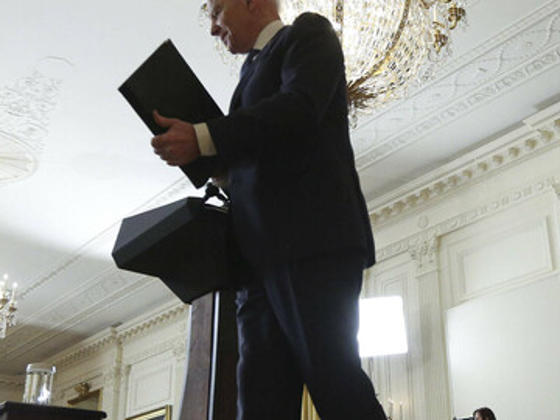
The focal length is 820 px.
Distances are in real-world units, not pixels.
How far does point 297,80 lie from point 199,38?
14.0 feet

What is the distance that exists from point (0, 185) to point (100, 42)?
2.53 metres

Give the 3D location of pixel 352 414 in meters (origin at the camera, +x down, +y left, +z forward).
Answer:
(0.36, -0.13, 1.46)

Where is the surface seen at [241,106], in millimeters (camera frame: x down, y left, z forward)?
(-219, 76, 1759)

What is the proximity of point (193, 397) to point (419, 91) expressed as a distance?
14.9 feet

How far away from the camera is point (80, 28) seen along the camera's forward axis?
18.8 feet

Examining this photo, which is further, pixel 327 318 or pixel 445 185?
pixel 445 185

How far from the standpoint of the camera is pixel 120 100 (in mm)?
6444

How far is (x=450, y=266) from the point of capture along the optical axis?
7.12 meters

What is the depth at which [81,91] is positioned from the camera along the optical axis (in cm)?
640

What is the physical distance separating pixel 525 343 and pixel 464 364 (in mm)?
643

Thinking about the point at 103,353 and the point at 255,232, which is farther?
the point at 103,353

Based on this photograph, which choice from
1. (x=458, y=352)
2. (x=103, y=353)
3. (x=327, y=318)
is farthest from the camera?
(x=103, y=353)

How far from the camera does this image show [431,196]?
24.6 feet

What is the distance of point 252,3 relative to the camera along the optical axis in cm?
189

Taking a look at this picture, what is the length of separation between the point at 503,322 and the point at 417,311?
3.32 ft

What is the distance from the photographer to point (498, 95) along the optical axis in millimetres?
6277

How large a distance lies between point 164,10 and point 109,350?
7022mm

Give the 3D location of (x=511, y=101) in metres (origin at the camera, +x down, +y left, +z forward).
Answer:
(-0.86, -1.84, 6.37)

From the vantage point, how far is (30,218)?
846 centimetres

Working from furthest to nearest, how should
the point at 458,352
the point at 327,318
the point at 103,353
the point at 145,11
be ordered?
1. the point at 103,353
2. the point at 458,352
3. the point at 145,11
4. the point at 327,318

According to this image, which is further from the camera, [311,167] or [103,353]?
[103,353]

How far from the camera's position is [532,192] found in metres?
6.45
